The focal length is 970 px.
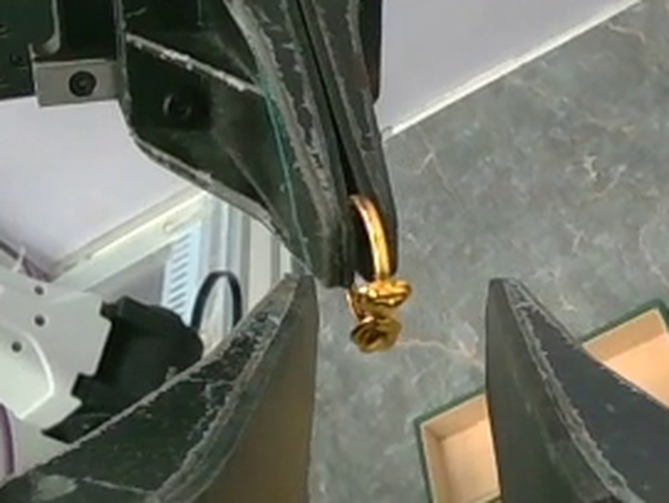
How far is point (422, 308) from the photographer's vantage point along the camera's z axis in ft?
2.08

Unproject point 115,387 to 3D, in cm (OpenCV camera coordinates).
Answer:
(-11.6, 7.1, 53.6)

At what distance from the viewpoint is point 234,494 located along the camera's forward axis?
8.2 centimetres

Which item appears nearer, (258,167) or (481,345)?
(258,167)

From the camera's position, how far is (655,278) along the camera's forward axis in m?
0.54

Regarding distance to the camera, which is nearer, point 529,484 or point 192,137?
point 529,484

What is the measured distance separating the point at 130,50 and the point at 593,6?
57.6 cm

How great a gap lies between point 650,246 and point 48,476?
51.5 centimetres

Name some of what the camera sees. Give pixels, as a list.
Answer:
- small gold metal ring (365, 273)

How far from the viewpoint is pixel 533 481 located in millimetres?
93

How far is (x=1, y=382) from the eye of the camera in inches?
20.28

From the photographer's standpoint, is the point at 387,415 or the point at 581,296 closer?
the point at 581,296

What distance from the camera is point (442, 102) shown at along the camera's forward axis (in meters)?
0.75

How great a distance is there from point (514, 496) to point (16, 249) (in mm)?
880

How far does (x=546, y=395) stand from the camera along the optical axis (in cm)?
9.7

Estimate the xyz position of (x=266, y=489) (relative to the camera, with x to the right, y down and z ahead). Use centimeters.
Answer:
(-0.6, 2.3, 9.7)

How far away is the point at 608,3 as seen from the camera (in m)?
0.70

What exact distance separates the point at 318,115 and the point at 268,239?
2.012 feet
